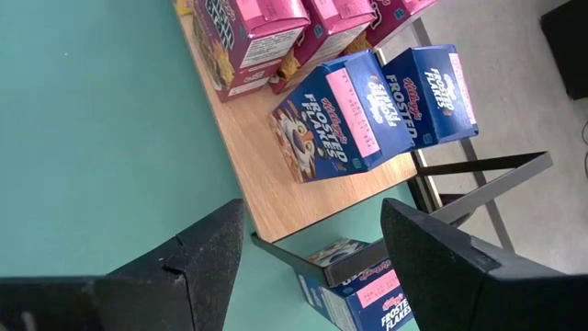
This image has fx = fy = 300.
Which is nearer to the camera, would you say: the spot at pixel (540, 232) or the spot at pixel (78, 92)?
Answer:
The spot at pixel (78, 92).
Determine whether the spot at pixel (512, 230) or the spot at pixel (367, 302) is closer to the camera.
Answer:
The spot at pixel (367, 302).
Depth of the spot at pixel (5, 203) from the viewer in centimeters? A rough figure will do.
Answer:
26 cm.
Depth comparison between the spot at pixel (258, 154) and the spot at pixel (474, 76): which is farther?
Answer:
The spot at pixel (474, 76).
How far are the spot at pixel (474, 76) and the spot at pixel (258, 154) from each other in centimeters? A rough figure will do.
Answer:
185 cm.
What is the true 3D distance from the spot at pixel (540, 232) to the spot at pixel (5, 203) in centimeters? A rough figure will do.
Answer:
227 cm.
